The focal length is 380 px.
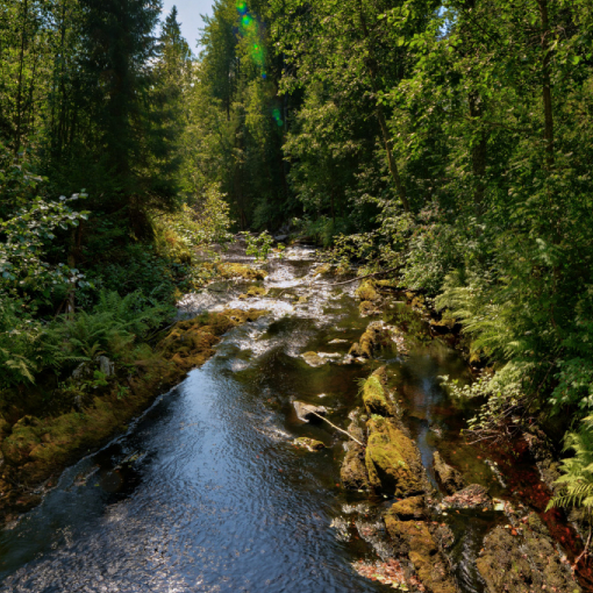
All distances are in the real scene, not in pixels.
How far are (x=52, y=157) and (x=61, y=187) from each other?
1838mm

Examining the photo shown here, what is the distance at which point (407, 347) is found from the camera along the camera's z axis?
9931 mm

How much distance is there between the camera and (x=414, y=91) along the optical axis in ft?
20.8

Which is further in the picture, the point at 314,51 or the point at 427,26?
the point at 314,51

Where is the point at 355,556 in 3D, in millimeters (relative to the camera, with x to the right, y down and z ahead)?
(641, 2870, 4247)

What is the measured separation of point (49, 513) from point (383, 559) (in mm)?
4132

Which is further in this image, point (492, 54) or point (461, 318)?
point (461, 318)

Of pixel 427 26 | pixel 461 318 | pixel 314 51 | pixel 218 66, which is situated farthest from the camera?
pixel 218 66

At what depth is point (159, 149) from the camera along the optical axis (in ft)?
44.7

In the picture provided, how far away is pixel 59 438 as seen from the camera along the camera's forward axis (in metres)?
5.85

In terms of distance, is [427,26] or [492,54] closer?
[492,54]

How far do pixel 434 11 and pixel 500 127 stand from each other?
4.76 metres

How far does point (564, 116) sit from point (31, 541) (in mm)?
8903

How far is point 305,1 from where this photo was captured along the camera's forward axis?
40.5ft

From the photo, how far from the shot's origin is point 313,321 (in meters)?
12.2

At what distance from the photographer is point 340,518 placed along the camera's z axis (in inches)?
189

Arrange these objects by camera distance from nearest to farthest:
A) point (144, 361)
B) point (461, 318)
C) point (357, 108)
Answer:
point (144, 361), point (461, 318), point (357, 108)

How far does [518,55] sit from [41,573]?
27.9 ft

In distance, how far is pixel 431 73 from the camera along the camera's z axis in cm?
635

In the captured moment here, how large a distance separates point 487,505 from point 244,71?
41.4 m

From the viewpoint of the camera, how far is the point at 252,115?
33642 millimetres

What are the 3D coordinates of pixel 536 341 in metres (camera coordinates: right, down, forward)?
(3.29, 0.61, 5.37)

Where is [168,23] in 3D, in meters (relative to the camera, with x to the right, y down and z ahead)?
(-4.89, -10.35, 14.18)
